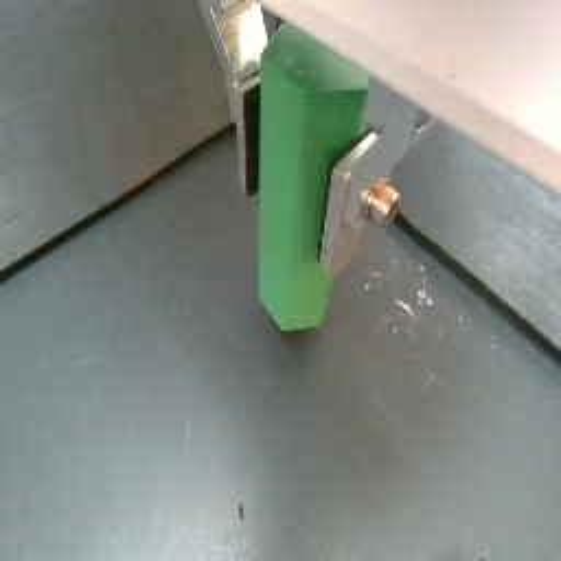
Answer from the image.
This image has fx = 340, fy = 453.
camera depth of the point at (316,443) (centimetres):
17
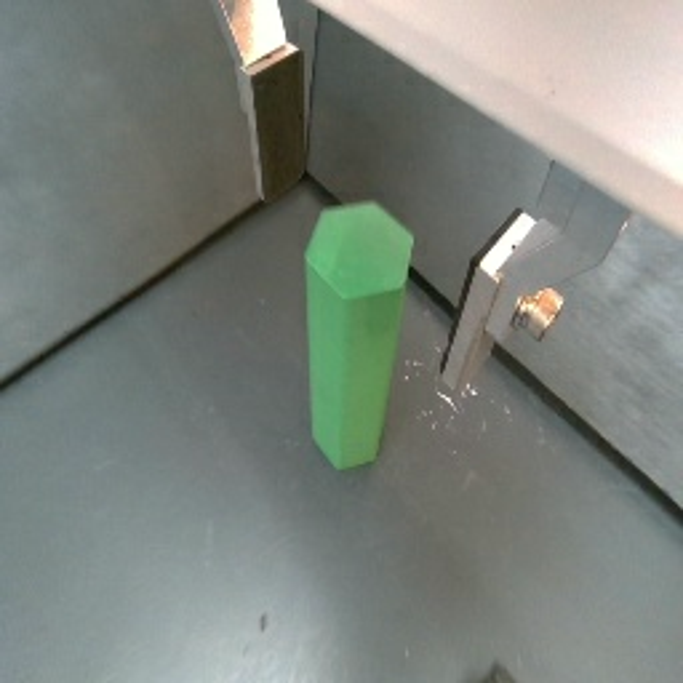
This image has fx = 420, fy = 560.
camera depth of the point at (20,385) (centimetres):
24
